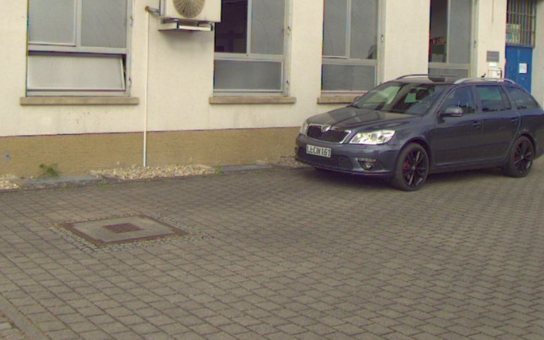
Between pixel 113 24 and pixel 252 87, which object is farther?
pixel 252 87

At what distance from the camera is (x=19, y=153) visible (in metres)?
8.63

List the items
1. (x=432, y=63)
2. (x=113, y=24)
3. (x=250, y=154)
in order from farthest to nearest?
(x=432, y=63) > (x=250, y=154) > (x=113, y=24)

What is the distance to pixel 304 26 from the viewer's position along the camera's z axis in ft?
38.2

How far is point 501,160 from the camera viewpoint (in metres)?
10.9

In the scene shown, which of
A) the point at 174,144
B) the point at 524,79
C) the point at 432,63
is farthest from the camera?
the point at 524,79

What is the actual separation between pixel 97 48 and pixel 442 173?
17.6 feet

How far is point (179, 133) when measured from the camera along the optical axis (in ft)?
33.6

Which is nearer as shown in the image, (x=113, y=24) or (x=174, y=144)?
(x=113, y=24)

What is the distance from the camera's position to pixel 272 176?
30.7 feet

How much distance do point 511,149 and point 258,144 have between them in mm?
3911

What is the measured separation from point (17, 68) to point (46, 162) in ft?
4.18

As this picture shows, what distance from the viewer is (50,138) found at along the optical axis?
8.91 metres

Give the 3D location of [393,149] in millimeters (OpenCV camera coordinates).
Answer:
(1555, -274, 9158)

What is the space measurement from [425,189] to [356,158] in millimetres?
922

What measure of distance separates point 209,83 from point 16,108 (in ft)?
10.7

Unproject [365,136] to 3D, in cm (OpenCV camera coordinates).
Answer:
(120, -43, 902)

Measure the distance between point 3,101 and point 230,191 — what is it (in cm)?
318

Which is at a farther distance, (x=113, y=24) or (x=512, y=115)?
(x=512, y=115)

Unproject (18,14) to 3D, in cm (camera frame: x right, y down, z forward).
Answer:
(-329, -192, 831)

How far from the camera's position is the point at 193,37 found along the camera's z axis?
10.2m

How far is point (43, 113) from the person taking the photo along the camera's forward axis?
8.77m

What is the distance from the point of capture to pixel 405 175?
928 cm
